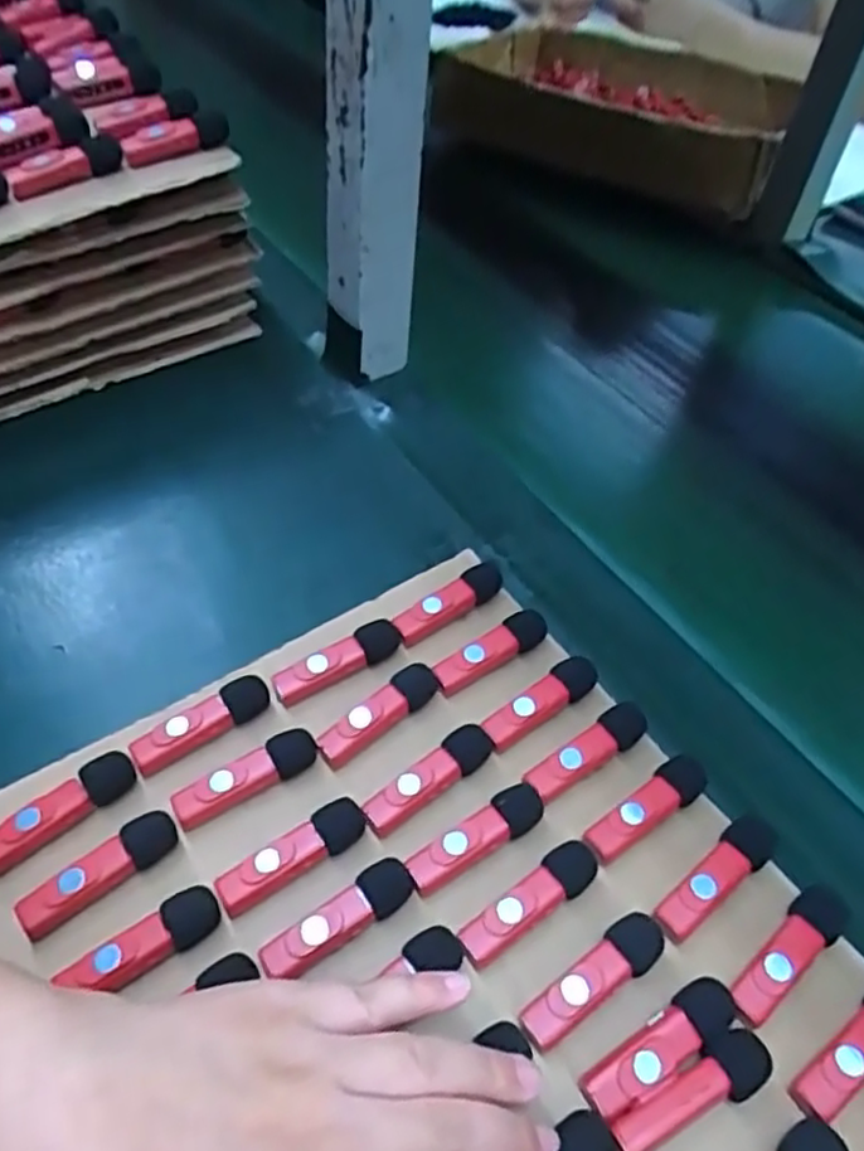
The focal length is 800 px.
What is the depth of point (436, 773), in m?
0.351
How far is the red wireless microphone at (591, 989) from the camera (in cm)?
30.9
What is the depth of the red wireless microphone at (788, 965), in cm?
31.5
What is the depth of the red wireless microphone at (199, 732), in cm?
37.2
